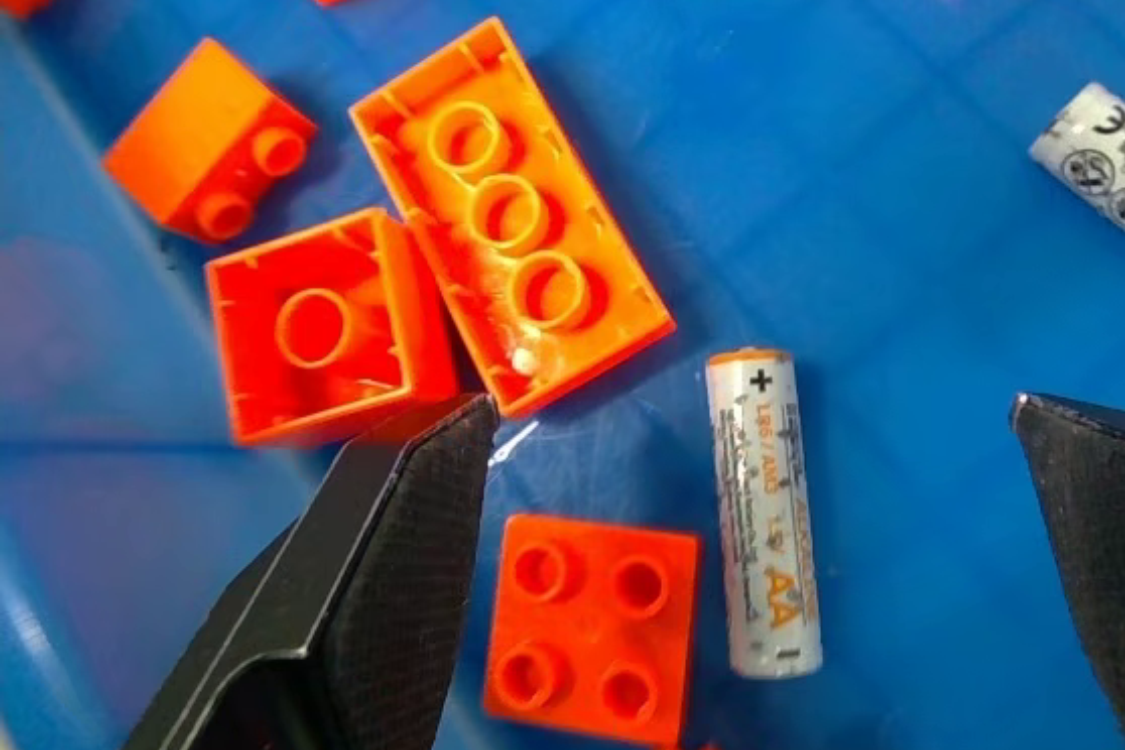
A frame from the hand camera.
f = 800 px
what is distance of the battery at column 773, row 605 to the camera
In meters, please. 0.121 m
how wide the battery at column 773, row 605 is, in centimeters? 1.4 cm
